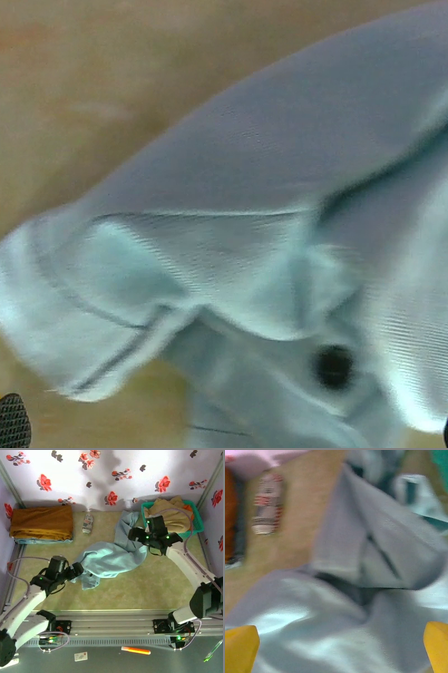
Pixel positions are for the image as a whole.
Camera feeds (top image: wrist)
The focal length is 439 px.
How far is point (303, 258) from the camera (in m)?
0.155
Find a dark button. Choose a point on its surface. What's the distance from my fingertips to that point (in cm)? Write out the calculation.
Where the fingertips would meet: at (238, 392), depth ≈ 9.5 cm
Dark button: at (333, 368), depth ≈ 19.8 cm
Ahead = object depth - fingertip depth = 19.8 - 9.5 = 10.3 cm
Right of the fingertips ≈ 4.5 cm
Down from the fingertips ≈ 2.1 cm
Total distance = √(ahead² + right² + down²) = √(10.3² + 4.5² + 2.1²) = 11.4 cm
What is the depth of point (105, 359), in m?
0.162
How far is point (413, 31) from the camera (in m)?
0.150
